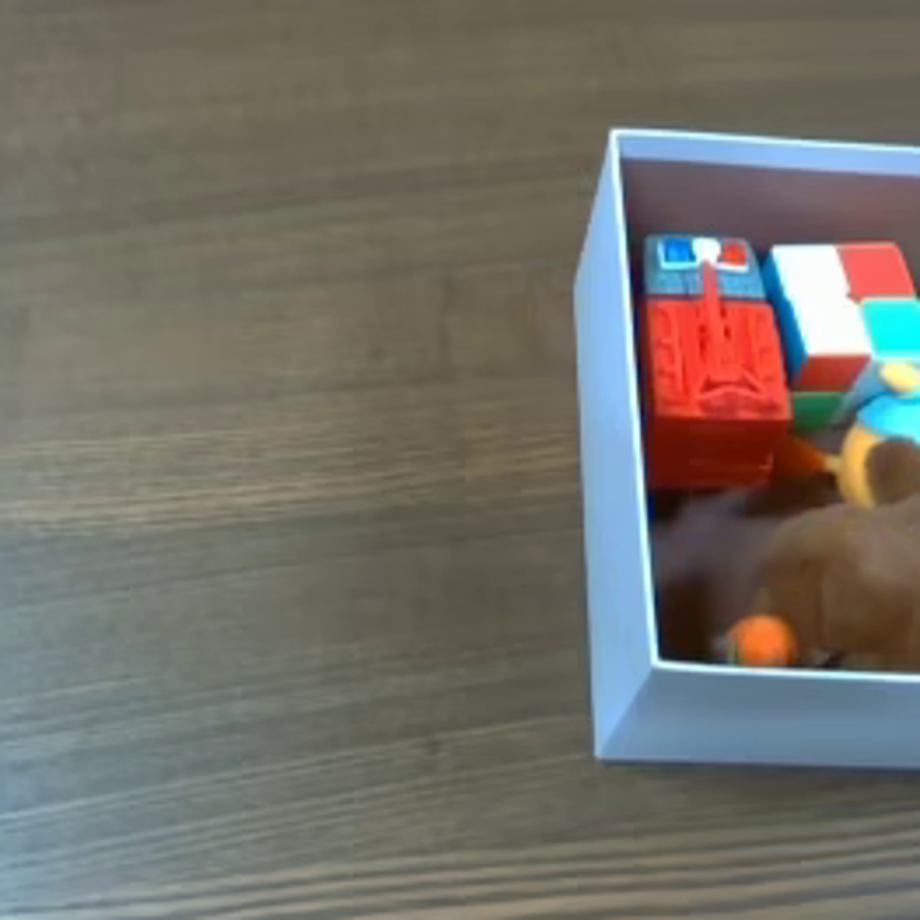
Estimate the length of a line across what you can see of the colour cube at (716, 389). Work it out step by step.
True size ≈ 8.3 cm
Endpoints: (713, 238), (718, 483)
Size in the image = √((718 - 713)² + (483 - 238)²) = 245 px
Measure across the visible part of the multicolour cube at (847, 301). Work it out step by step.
True size ≈ 5.7 cm
Endpoints: (836, 245), (867, 396)
Size in the image = √((867 - 836)² + (396 - 245)²) = 154 px
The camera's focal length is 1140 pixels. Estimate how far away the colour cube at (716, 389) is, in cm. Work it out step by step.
Distance = focal length · true size / size in the image = 1140 · 8.3 / 245 = 38.6 cm
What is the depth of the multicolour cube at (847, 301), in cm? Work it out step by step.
Distance = focal length · true size / size in the image = 1140 · 5.7 / 154 = 42.2 cm
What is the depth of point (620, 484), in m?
0.341
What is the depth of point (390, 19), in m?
0.546
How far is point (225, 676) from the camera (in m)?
0.372
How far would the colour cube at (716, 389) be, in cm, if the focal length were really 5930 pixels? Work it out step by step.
Distance = focal length · true size / size in the image = 5930 · 8.3 / 245 = 200.9 cm
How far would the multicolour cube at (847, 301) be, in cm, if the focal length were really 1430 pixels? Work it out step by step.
Distance = focal length · true size / size in the image = 1430 · 5.7 / 154 = 52.9 cm
